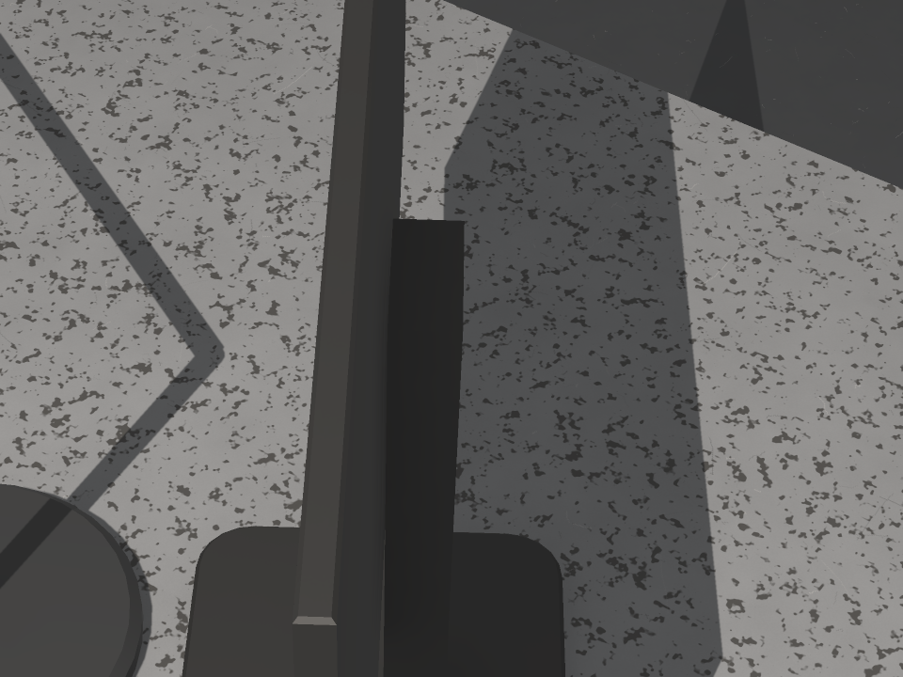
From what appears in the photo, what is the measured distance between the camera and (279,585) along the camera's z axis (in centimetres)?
93.8

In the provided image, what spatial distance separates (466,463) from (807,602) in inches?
7.04

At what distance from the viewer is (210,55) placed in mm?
1230

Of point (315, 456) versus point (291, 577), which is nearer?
point (315, 456)

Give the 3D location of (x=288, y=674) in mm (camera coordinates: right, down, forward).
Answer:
(-72, 149, 903)

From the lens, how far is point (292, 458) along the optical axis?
3.300 feet

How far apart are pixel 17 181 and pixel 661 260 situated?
36.2 centimetres

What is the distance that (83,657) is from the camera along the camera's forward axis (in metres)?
0.897

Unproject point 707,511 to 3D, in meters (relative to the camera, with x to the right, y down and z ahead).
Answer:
(0.124, 0.084, 0.990)

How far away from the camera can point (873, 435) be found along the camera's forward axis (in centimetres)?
102.8

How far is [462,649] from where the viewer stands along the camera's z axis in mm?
916

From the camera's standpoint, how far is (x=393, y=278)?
2.273 feet

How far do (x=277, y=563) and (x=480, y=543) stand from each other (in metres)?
0.095

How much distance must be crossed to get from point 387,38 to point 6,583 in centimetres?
41.6

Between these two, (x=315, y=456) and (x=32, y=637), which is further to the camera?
(x=32, y=637)

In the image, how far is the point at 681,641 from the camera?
3.067ft

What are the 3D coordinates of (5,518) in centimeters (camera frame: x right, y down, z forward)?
(-20.8, 8.4, 95.1)

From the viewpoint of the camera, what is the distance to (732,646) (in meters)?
0.934

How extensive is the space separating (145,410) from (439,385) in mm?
364

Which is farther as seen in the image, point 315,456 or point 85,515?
point 85,515

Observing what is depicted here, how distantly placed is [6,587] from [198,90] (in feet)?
1.270
